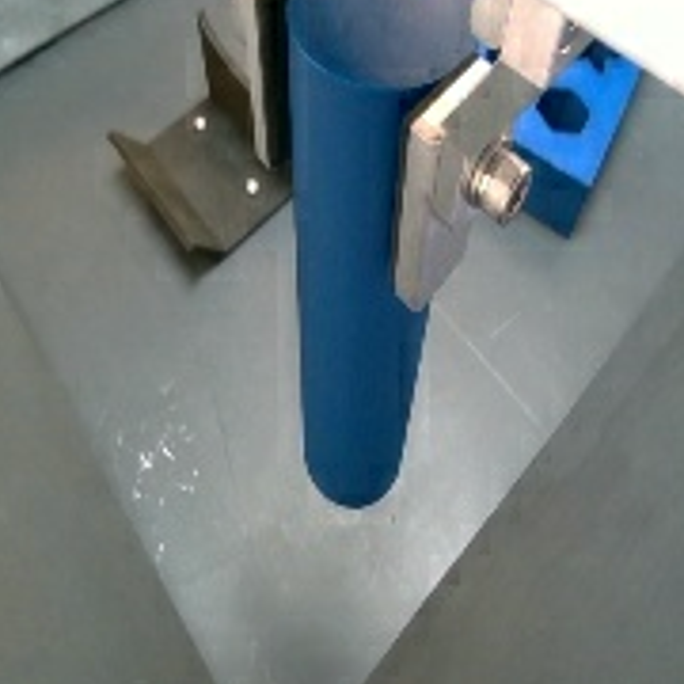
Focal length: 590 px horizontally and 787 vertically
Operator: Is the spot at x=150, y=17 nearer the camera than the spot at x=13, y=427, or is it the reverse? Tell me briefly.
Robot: The spot at x=13, y=427, it seems.
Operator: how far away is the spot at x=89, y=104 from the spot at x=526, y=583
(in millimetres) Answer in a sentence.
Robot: It comes to 480 mm.
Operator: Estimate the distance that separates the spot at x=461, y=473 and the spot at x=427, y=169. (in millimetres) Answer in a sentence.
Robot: I'd say 328 mm.
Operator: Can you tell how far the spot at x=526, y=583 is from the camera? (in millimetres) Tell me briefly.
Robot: Maybe 339 mm.
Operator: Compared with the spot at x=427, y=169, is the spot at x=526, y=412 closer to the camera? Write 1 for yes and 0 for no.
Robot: 0
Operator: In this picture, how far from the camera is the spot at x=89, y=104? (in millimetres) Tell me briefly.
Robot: About 543 mm from the camera.
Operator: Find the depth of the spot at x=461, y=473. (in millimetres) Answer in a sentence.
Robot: The depth is 416 mm.
